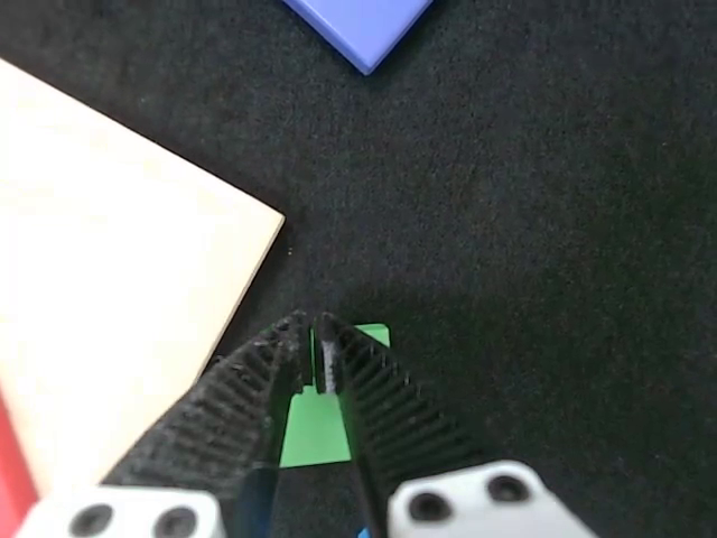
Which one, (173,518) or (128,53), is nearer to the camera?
(173,518)

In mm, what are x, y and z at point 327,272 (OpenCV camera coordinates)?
(-7, 3, 143)

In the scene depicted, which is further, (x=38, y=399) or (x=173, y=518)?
(x=38, y=399)

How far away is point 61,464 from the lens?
138 mm

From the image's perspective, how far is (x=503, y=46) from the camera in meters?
0.143

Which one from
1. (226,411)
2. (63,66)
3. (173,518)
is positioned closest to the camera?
(173,518)

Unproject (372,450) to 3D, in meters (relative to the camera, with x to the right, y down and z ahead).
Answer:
(0.003, 0.032, 0.087)

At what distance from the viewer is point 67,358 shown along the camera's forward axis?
0.450 ft

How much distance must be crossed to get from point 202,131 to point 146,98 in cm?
1.7

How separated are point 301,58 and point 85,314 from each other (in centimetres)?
9.0

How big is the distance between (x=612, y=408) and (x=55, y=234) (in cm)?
16.4

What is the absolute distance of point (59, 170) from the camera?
0.134 meters

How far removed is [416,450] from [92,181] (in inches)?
4.23

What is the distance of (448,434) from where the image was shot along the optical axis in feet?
0.291

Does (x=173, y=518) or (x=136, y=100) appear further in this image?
(x=136, y=100)

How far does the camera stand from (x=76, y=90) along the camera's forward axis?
13.5cm

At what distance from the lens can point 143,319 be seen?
0.139 meters

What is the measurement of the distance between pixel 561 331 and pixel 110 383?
0.421 ft

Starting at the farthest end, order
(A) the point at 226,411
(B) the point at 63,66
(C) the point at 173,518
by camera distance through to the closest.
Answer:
(B) the point at 63,66 → (A) the point at 226,411 → (C) the point at 173,518

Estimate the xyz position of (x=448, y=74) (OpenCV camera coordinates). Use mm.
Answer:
(27, -52, 143)

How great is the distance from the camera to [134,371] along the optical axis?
0.140 meters

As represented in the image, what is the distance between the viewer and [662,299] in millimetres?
152

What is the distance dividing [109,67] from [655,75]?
0.153 m
